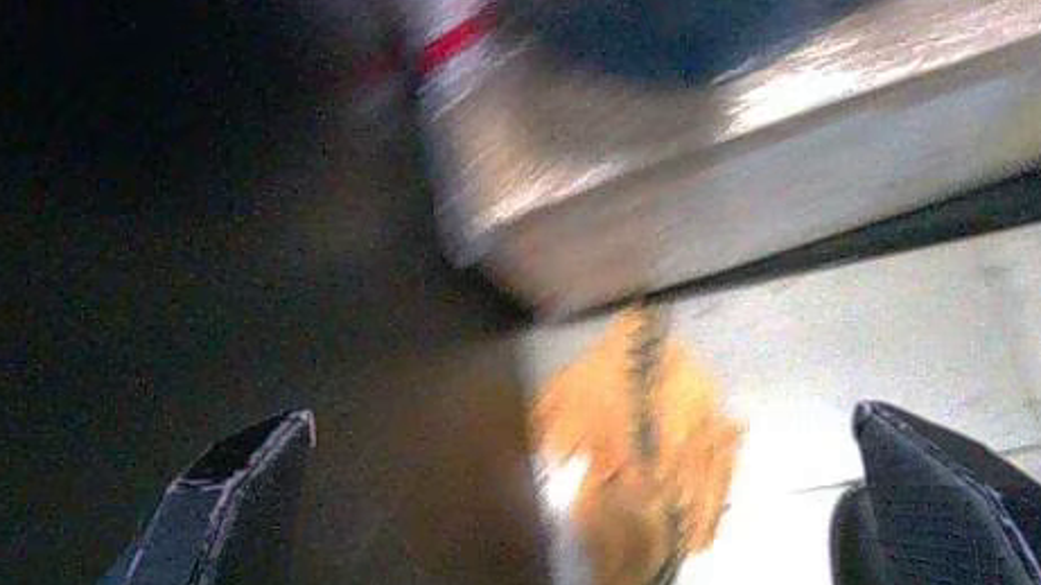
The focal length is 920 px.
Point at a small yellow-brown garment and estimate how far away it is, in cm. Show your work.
Location: (649, 509)
Edge pixels: (559, 370), (695, 550)
Apparent size = √((695 - 559)² + (550 - 370)²) = 226 px
Real size ≈ 16.0 cm
Depth = focal length × real size / apparent size = 920 × 16.0 / 226 = 65.1 cm
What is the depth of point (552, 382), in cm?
69.0
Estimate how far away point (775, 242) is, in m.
0.671
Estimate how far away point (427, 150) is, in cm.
56.7
